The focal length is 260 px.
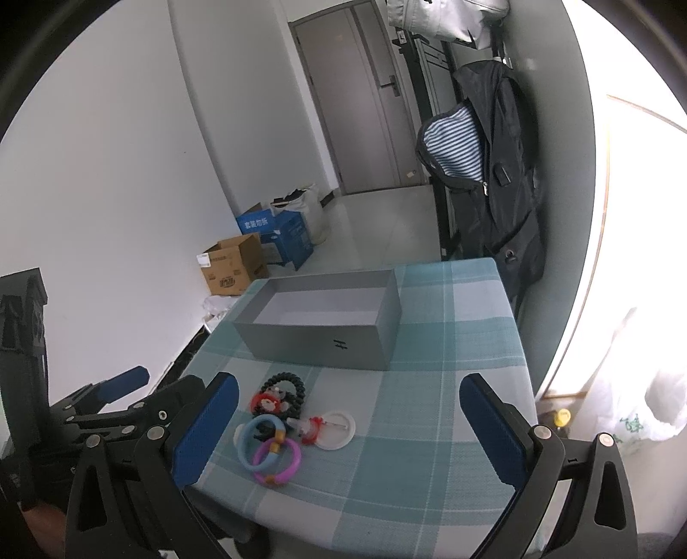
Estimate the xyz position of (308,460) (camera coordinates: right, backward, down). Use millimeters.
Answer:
(-37, -199, 142)

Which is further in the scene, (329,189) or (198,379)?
(329,189)

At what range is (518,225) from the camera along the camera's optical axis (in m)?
0.37

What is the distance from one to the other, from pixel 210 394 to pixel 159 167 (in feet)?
4.14

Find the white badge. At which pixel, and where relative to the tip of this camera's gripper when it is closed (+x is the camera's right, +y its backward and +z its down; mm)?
[339,432], offset (-11, -87, 84)

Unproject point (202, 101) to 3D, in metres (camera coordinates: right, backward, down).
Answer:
(-0.820, -0.981, -1.083)

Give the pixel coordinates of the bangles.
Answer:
(272,458)

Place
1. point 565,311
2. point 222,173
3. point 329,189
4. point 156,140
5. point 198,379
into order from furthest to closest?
point 329,189 → point 222,173 → point 156,140 → point 565,311 → point 198,379

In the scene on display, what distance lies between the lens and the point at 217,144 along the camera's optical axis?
116.6 centimetres

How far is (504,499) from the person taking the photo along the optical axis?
0.408 feet

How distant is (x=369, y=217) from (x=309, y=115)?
50.24 inches

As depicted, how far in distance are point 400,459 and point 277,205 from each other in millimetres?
1533

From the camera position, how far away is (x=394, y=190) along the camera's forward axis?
2333 millimetres

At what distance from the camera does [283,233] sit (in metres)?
1.33

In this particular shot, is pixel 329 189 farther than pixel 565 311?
Yes

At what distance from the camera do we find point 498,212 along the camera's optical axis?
38.3cm

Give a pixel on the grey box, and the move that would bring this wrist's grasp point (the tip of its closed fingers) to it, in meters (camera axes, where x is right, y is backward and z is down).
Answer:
(317,339), offset (-0.034, -0.134, 0.006)

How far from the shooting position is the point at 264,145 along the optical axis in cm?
154.7

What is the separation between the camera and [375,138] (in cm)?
213.3

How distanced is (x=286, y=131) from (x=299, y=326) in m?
2.07
